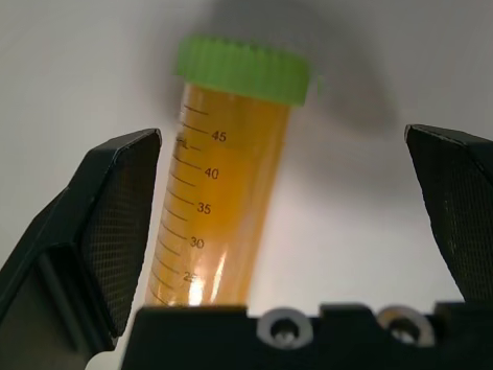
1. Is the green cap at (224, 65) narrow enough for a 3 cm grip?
yes
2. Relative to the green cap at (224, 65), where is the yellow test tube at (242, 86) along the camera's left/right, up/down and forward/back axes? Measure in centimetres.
right 0.5 cm, down 0.5 cm and back 0.0 cm
